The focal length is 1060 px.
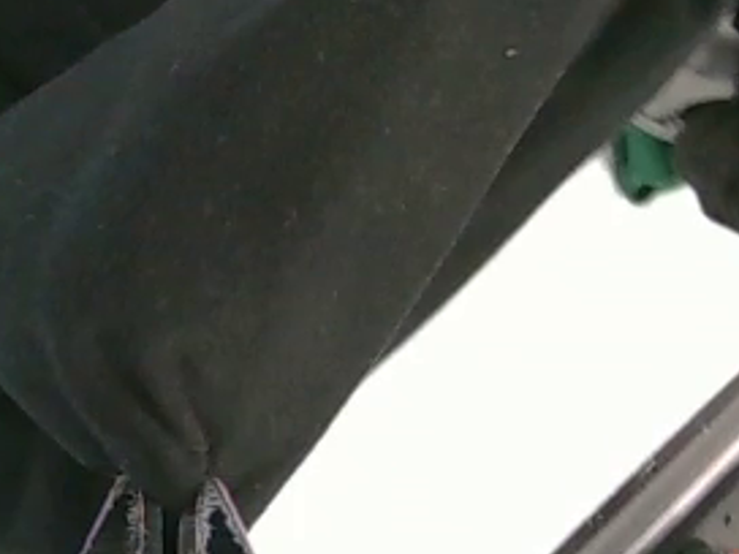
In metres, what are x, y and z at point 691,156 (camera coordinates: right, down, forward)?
(0.120, -0.045, 0.436)

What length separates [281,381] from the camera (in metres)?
0.152

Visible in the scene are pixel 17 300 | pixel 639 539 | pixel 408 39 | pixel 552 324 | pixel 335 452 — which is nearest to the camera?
pixel 17 300

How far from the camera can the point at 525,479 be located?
0.485 meters

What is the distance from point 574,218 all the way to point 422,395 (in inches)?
4.19

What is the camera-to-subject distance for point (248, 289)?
148mm

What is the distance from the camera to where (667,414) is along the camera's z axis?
21.93 inches

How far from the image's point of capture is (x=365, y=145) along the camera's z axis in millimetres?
162

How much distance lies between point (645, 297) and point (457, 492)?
13.9 cm

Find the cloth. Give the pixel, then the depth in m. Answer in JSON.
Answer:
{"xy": [256, 175], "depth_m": 0.154}

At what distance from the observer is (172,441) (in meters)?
0.137

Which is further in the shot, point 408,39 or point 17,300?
point 408,39

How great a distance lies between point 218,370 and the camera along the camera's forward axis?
14.4 centimetres

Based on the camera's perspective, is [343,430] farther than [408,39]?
Yes

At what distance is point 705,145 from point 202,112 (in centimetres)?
31.6

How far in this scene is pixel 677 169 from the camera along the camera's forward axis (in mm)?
446

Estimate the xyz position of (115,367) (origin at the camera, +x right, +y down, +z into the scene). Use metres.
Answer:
(-0.033, 0.012, 0.136)
